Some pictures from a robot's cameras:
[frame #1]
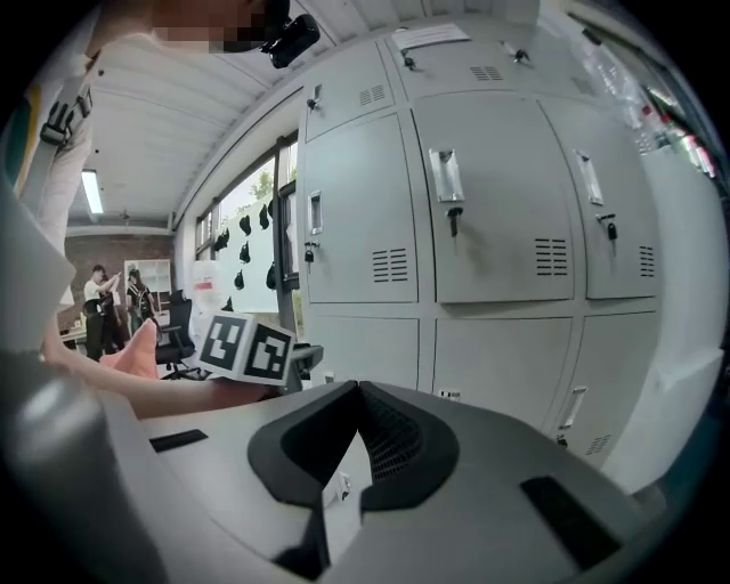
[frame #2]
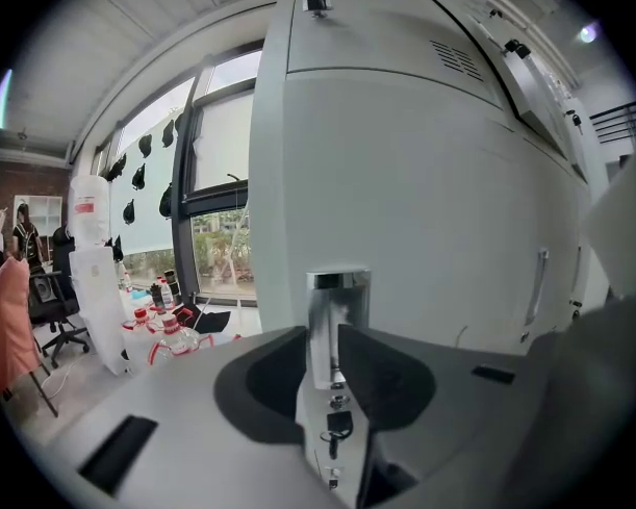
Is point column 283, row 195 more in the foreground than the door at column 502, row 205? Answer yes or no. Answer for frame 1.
No

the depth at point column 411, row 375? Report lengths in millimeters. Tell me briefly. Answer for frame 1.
Depth: 322 millimeters.

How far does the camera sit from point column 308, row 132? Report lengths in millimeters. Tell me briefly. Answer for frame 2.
It's 105 millimeters away.

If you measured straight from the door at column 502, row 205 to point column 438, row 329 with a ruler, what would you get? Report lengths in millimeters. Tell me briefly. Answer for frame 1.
My estimate is 240 millimeters.

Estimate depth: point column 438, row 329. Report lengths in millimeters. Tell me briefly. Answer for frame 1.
Point column 438, row 329 sits about 292 millimeters away.

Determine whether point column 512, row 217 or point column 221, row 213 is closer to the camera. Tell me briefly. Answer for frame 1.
I'd say point column 512, row 217.

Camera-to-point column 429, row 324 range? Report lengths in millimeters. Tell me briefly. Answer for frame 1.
That's 299 millimeters.

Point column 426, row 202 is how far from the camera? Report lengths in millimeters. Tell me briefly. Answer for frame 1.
Around 279 millimeters.

